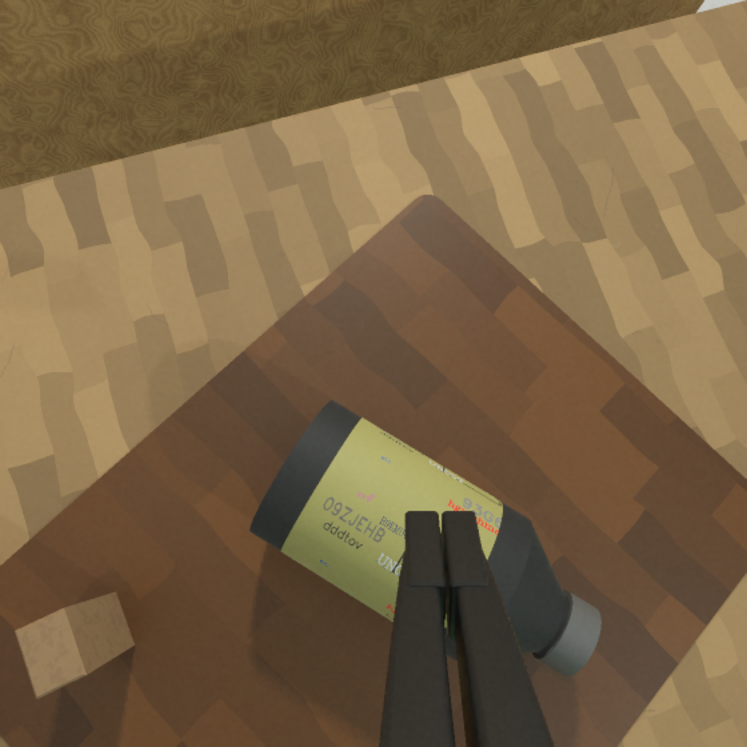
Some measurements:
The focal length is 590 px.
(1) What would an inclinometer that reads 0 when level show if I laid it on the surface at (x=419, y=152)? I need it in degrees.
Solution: around 0 degrees
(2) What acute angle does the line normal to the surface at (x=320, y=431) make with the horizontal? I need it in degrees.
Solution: around 63 degrees
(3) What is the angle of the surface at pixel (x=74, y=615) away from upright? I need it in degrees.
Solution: around 1 degree
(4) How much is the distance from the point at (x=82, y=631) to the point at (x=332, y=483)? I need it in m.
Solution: around 0.106 m
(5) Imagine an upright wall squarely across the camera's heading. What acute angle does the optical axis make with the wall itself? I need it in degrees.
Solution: around 15 degrees
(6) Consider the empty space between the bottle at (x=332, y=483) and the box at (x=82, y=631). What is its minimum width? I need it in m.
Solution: around 0.067 m
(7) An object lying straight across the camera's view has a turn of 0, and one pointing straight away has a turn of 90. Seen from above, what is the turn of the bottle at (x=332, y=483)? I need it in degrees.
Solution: around 31 degrees
